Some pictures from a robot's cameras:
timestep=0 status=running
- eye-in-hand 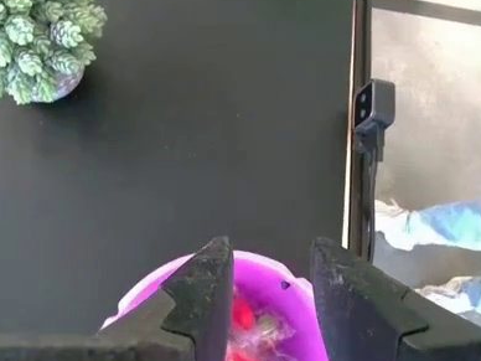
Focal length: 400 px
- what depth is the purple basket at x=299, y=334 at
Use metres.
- ~0.348 m
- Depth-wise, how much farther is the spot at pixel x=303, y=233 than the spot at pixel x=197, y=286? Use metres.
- ~0.345 m
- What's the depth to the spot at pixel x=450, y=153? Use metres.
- ~1.417 m
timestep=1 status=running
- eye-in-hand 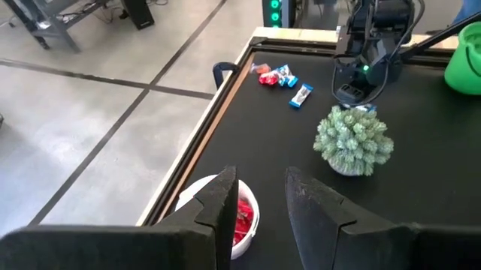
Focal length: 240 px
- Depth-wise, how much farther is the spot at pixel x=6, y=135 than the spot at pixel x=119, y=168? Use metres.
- ~0.437 m
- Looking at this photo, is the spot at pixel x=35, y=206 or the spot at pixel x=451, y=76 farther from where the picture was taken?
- the spot at pixel x=35, y=206
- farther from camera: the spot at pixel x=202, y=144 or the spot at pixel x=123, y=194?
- the spot at pixel x=123, y=194
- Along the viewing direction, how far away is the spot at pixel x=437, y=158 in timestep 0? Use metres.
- ~1.404 m
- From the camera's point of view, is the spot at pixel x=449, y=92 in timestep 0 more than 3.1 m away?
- no
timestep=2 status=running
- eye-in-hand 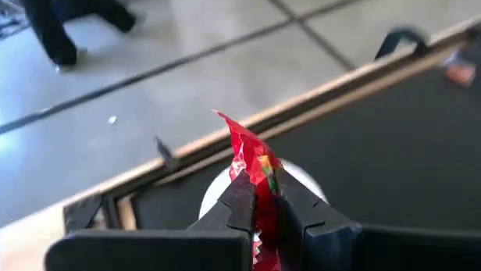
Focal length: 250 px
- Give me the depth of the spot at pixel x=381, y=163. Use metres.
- ~0.441 m
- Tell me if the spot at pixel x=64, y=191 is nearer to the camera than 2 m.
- yes
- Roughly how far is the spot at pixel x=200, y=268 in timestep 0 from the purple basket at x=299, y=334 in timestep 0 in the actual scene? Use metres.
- ~0.296 m
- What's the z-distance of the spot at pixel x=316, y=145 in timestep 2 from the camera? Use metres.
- ~0.469 m
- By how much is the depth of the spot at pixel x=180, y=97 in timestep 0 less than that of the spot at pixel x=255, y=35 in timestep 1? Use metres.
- 0.545 m
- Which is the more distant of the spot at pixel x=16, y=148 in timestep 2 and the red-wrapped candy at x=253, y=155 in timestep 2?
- the spot at pixel x=16, y=148 in timestep 2
